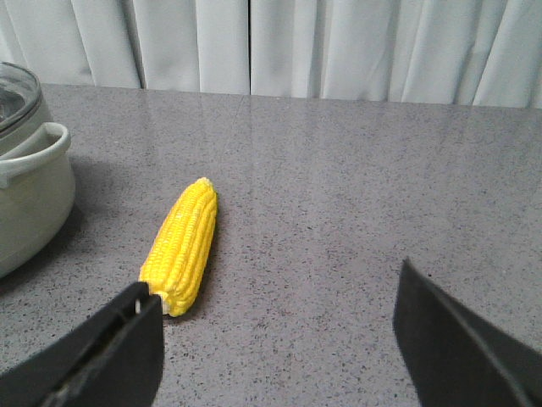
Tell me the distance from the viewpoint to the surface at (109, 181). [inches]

20.3

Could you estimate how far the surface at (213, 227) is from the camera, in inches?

16.4

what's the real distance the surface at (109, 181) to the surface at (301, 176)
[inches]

9.4

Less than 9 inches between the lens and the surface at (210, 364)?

No.

